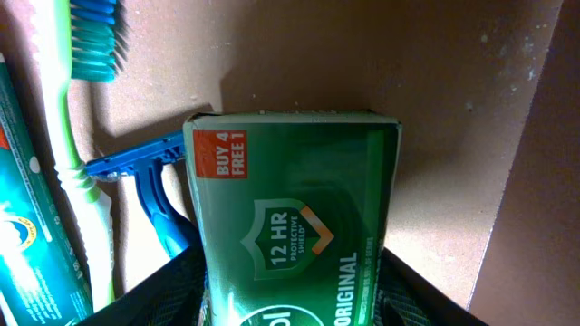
how much to move the arm left or right and up or down so it lines up with the soap box seen at (291, 171)
(in centimetres)
0.1 centimeters to the right; 4.1 centimeters up
